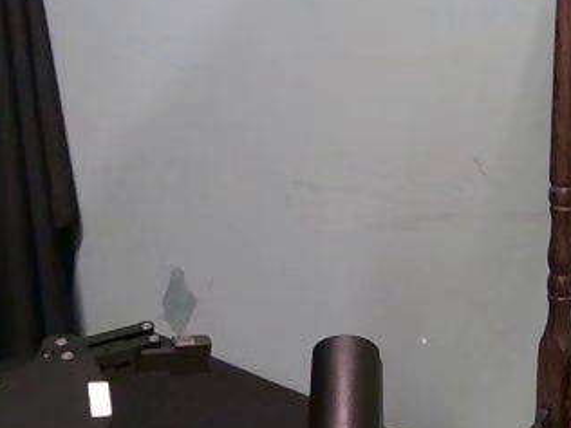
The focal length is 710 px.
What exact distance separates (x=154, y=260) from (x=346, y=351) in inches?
25.41

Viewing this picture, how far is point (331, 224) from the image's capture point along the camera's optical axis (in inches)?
22.55

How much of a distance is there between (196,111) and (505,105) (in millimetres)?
334

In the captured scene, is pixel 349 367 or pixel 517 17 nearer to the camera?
pixel 349 367

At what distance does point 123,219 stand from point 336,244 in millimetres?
337

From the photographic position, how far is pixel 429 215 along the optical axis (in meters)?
0.498

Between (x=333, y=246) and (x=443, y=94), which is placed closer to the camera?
(x=443, y=94)

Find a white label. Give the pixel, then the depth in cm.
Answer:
[100,400], 28.8 cm

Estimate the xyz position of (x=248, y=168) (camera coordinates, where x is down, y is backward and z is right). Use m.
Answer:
(-0.040, -0.642, -0.032)

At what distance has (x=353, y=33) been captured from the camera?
528mm

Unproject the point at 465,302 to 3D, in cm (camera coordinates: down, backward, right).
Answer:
(6.1, -48.3, 12.4)

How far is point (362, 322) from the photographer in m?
0.561

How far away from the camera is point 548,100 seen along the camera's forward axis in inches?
16.49

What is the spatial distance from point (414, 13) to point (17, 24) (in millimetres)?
567

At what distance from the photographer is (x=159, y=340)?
0.334 m

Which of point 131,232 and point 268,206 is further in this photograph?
point 131,232

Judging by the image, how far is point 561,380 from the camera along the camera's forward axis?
312 mm

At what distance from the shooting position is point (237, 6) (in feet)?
2.036
